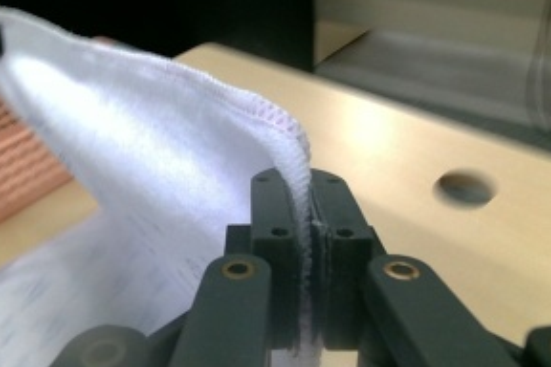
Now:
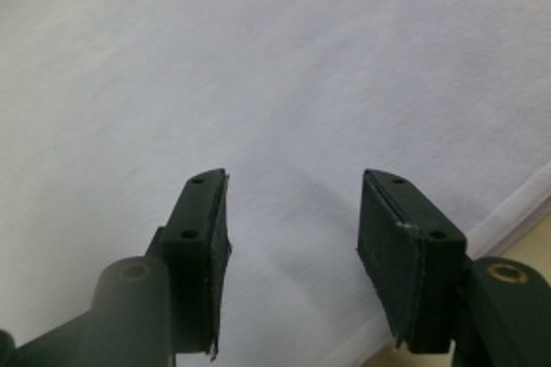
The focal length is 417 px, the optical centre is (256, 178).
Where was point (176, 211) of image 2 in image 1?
on the gripper
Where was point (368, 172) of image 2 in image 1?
on the gripper
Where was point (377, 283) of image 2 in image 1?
on the gripper
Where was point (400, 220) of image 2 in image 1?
on the gripper
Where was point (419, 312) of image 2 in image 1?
on the gripper
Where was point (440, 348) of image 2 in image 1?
on the gripper
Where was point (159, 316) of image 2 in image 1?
on the gripper
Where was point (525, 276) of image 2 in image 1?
on the gripper
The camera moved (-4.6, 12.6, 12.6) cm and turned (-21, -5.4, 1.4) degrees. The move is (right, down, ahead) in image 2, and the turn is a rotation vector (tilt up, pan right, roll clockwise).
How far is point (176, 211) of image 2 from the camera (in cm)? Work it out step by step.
Same point in image 1: it moves with the camera, so can't triangulate
Depth by eye ~ 8.5 cm
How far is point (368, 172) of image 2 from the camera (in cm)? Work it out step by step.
Same point in image 1: it moves with the camera, so can't triangulate
Depth by eye ~ 10.4 cm
